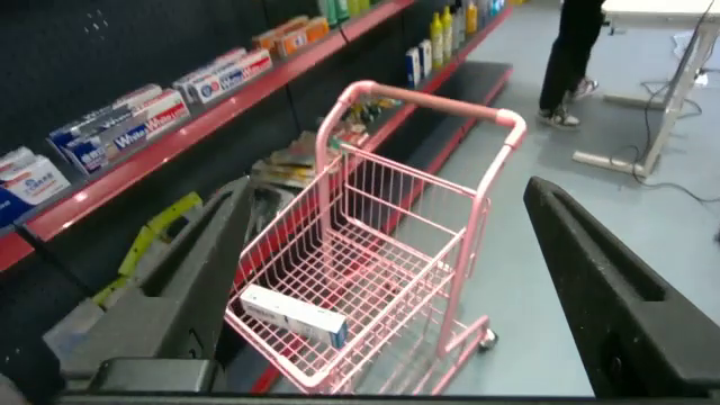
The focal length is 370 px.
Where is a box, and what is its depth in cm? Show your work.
Pixel: (295, 315)
Endpoints: (289, 330), (299, 301)
Apparent size = √((299 - 289)² + (330 - 301)²) = 31 px
Actual size ≈ 5.7 cm
Distance from the camera = focal length × actual size / apparent size = 370 × 5.7 / 31 = 68.0 cm
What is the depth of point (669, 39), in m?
2.568
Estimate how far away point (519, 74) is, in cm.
242.9
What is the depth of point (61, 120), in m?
0.851
